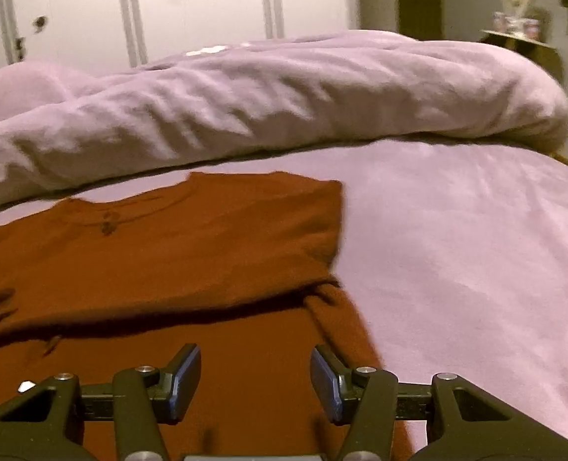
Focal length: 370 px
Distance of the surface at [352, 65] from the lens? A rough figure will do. About 49 centimetres.
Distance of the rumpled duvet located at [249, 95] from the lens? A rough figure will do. About 50 centimetres.
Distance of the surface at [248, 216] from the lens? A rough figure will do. About 34 centimetres.
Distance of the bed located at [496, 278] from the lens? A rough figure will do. About 26 centimetres.
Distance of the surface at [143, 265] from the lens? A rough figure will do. About 30 centimetres.
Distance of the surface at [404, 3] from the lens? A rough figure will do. About 314 centimetres.
